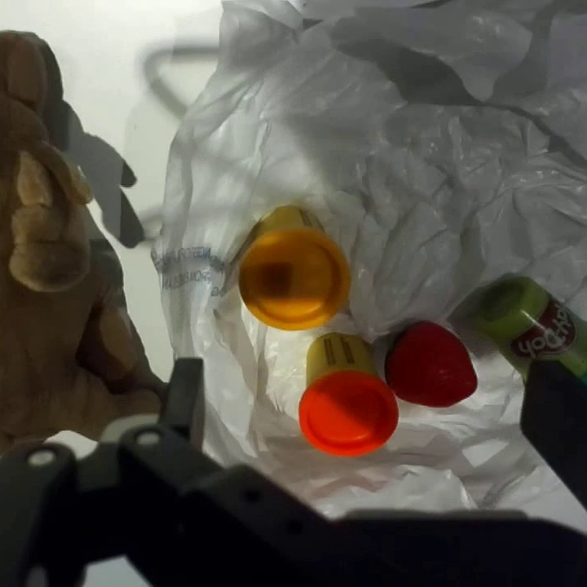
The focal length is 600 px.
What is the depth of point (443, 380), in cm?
30.9
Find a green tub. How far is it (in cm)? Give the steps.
Pixel: (537, 327)
Opposite edges: (517, 370), (562, 304)
Span in the image = √((562 - 517)² + (370 - 304)²) = 80 px
Actual span ≈ 4.0 cm
Depth = focal length × actual span / span in the image = 600 × 4.0 / 80 = 30.0 cm
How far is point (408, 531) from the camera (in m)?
0.093
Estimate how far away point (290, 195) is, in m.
0.294
